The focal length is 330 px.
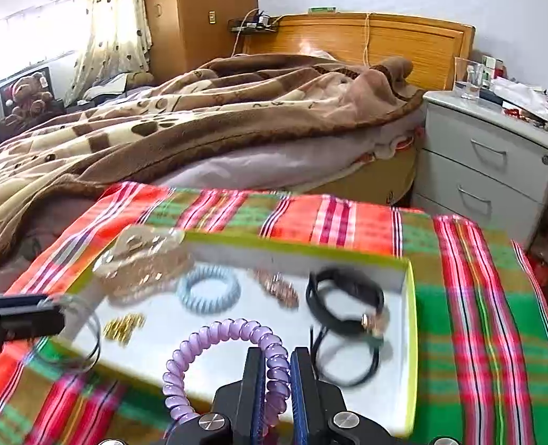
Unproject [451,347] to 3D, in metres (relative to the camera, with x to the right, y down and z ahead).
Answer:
(0.139, 0.092, 0.212)

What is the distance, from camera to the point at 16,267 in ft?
1.428

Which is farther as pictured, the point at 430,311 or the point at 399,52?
the point at 399,52

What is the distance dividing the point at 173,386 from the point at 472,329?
0.771 feet

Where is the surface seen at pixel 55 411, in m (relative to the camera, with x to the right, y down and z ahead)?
(-0.167, 0.133, 0.171)

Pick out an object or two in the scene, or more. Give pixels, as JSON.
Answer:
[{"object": "purple spiral hair tie", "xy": [219, 344]}]

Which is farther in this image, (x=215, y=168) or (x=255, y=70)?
(x=255, y=70)

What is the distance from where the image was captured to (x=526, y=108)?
26.21 inches

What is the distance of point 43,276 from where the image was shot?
0.303 m

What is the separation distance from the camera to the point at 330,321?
0.749 ft

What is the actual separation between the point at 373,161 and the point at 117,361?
29.84 inches

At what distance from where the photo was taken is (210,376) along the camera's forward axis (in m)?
0.203

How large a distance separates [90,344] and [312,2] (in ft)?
6.280

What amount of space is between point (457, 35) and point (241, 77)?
87.1 cm

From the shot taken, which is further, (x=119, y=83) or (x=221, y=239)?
(x=119, y=83)

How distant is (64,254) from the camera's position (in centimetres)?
33.0

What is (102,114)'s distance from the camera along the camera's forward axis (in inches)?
45.13

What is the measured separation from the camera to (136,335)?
234mm
